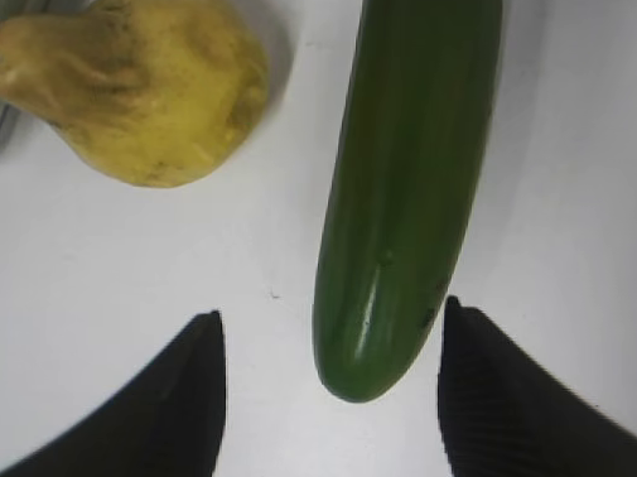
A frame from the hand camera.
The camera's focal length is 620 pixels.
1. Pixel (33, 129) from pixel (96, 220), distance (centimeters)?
Straight line: 5 cm.
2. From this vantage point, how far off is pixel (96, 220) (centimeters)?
Somewhere near 26 cm.
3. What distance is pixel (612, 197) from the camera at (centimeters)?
22 cm.
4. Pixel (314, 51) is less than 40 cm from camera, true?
yes
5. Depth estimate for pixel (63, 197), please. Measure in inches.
10 in.
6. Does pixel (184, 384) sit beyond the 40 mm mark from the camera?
yes
